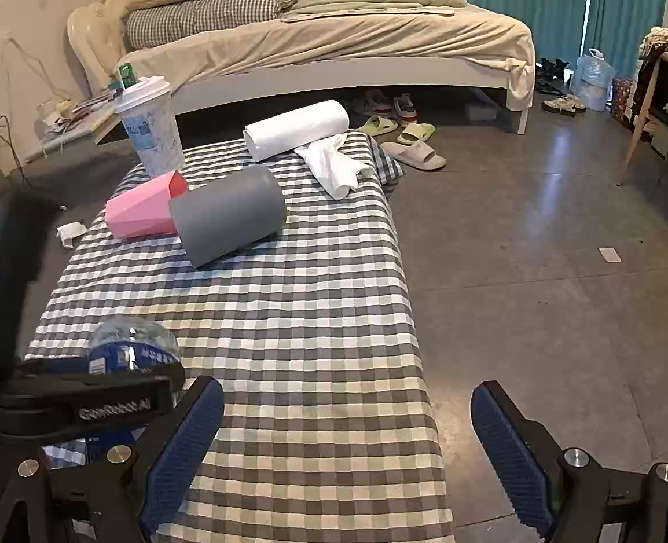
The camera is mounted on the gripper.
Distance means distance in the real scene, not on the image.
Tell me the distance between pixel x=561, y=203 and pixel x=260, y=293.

129.8 centimetres

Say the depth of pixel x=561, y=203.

115.8 centimetres

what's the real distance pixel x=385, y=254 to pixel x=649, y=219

151.8 centimetres

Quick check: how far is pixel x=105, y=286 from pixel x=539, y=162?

165.4 centimetres

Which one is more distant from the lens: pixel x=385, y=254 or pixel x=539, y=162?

pixel x=539, y=162

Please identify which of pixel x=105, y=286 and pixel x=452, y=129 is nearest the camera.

pixel x=105, y=286

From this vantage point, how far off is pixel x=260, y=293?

30.4 centimetres

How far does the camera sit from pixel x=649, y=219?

107.4 centimetres

